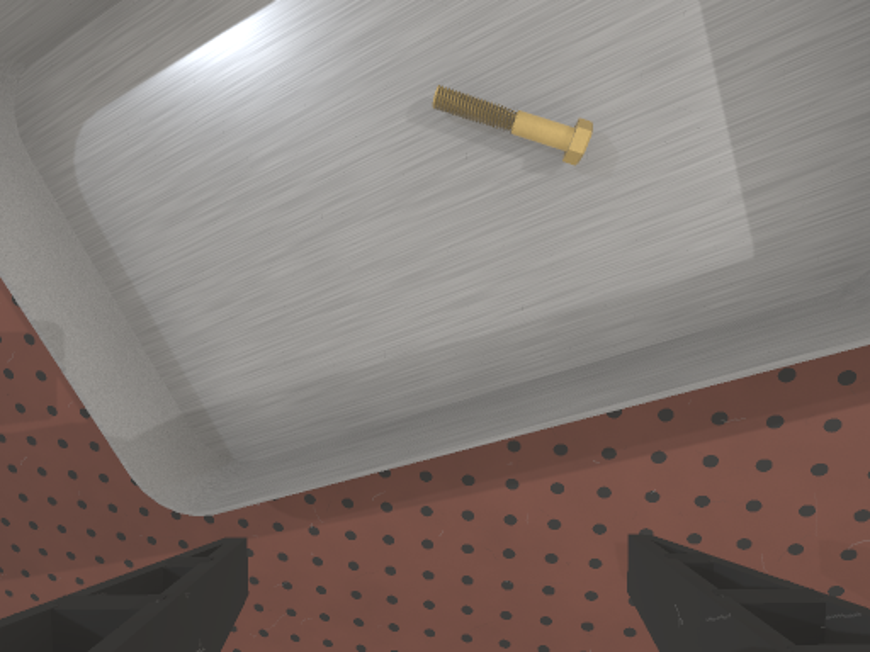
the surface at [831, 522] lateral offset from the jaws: 0.169 metres to the right
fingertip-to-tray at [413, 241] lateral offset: 0.008 metres to the left
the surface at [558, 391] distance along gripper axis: 0.074 metres
